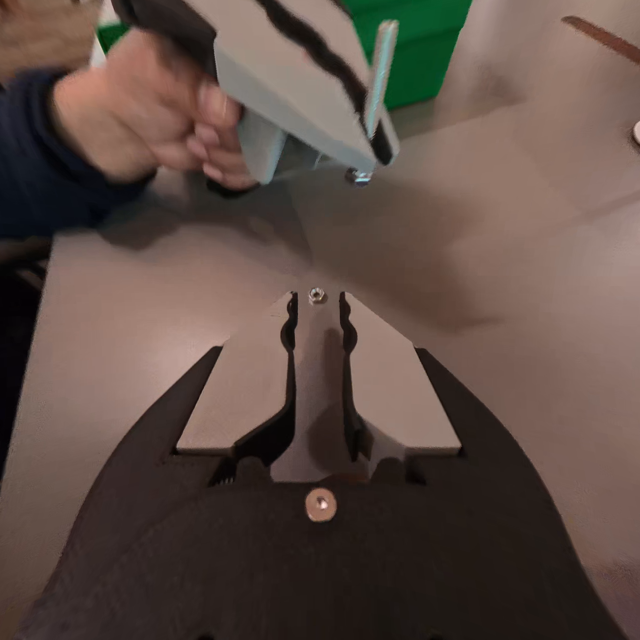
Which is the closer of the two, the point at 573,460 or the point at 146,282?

point at 573,460

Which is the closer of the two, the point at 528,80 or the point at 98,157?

point at 98,157

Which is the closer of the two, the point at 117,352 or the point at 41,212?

point at 117,352

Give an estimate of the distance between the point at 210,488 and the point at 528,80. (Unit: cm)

42.2

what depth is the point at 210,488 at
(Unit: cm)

5.2

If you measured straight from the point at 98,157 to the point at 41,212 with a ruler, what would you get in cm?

8.2

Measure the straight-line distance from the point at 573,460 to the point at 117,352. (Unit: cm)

27.5

